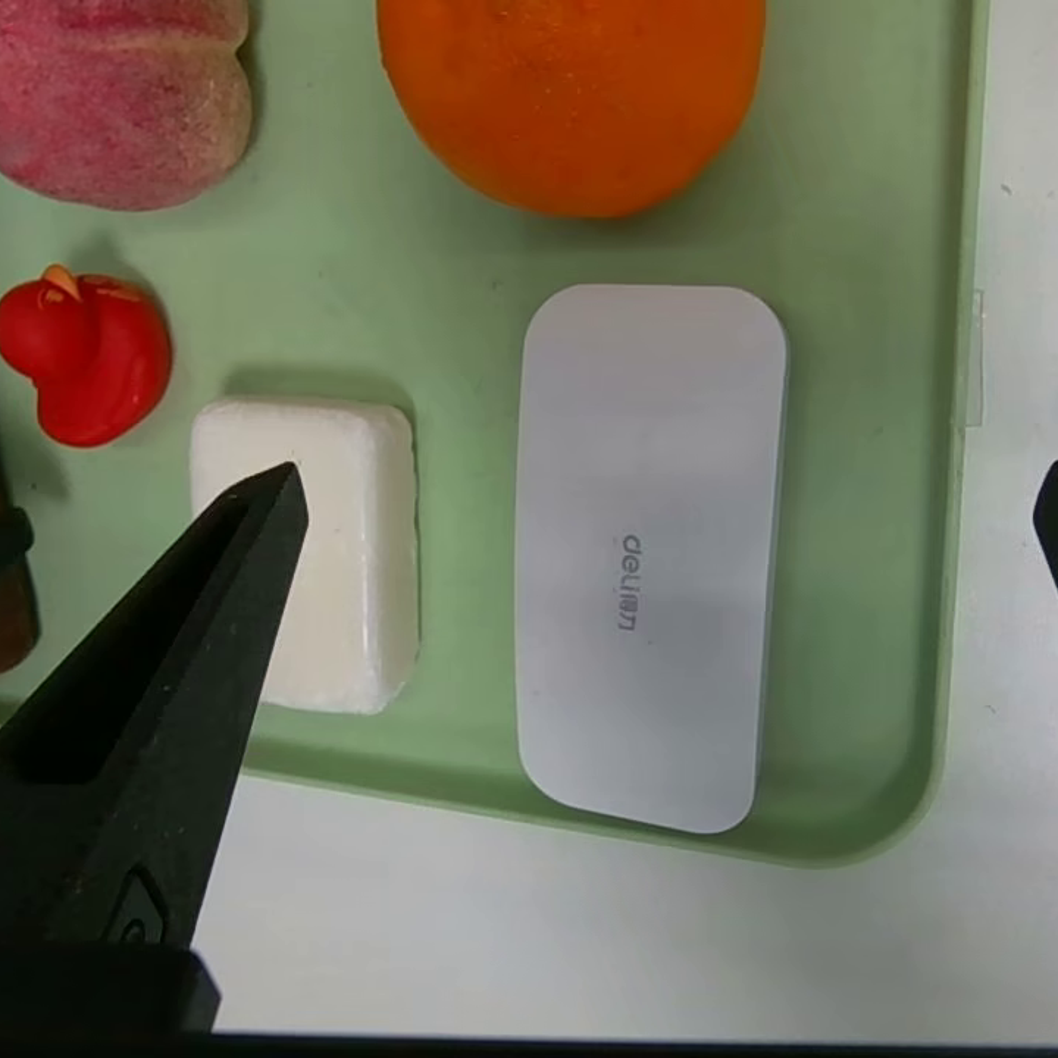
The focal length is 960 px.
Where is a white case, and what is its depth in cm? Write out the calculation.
Location: (651, 550)
Edge pixels: (632, 820), (659, 287)
Size in pixels = √((659 − 632)² + (820 − 287)²) = 534 px
Actual size ≈ 12.9 cm
Depth = focal length × actual size ÷ size in pixels = 960 × 12.9 ÷ 534 = 23.2 cm
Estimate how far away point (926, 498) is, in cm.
22.7
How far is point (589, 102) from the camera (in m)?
0.17
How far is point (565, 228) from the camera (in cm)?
24.5
